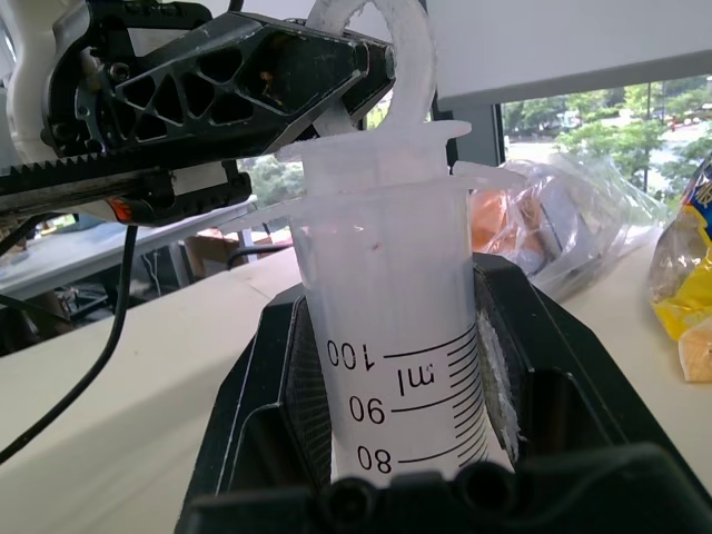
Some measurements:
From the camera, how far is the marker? no marker in this image
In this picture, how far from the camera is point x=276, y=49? approximately 89 mm
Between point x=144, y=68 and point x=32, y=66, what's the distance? approximately 33 mm
